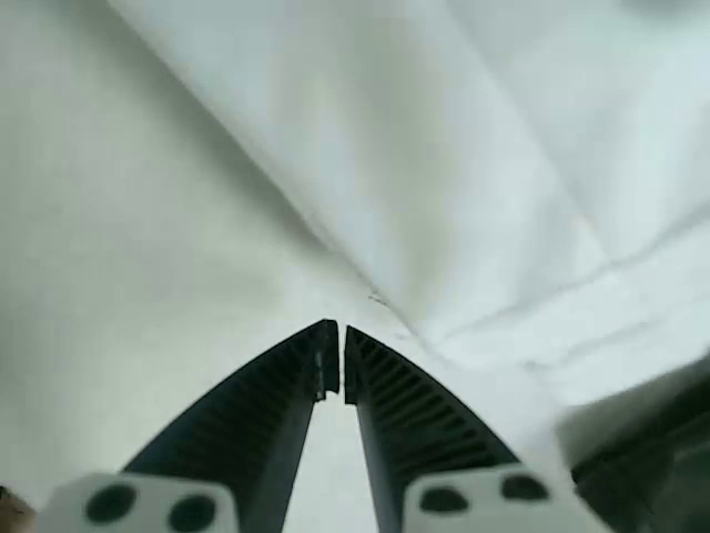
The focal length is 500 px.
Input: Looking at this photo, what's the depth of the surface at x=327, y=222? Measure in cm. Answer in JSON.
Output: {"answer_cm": 13.4}
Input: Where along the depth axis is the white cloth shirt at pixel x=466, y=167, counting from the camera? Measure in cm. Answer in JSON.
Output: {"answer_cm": 13.2}
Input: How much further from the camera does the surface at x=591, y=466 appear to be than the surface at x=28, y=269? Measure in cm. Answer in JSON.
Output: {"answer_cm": 2.7}
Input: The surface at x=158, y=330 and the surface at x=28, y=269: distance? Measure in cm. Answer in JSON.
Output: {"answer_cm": 3.6}
